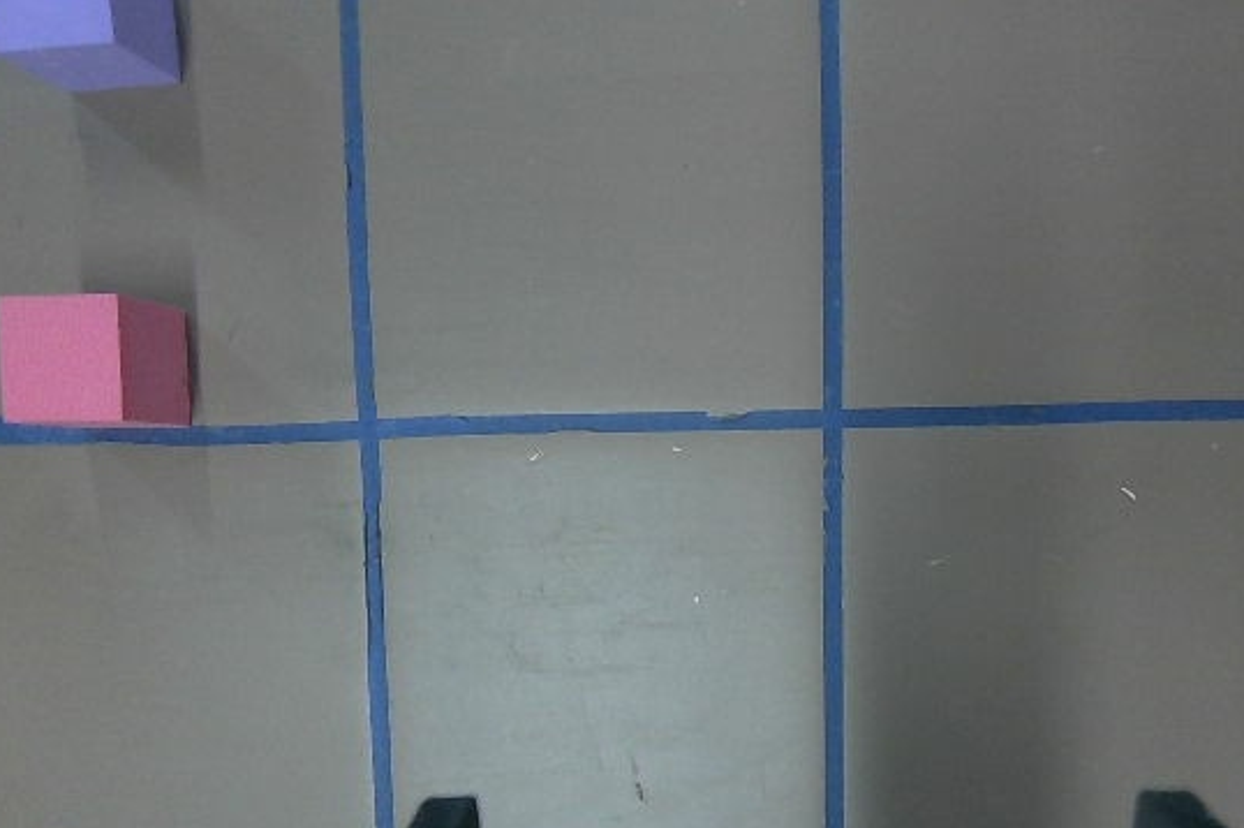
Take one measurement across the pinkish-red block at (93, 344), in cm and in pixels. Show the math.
Physical size ≈ 6.0 cm
Opposite edges: (92, 294), (96, 423)
Apparent size = sqrt((96 - 92)^2 + (423 - 294)^2) = 129 px
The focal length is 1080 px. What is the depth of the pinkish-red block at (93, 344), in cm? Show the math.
Depth = focal length * physical size / apparent size = 1080 * 6.0 / 129 = 50.2 cm
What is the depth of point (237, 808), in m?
0.58
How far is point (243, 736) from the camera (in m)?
0.58
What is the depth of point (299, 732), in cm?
57.9
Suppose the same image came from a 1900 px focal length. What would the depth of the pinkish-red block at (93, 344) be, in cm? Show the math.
Depth = focal length * physical size / apparent size = 1900 * 6.0 / 129 = 88.4 cm
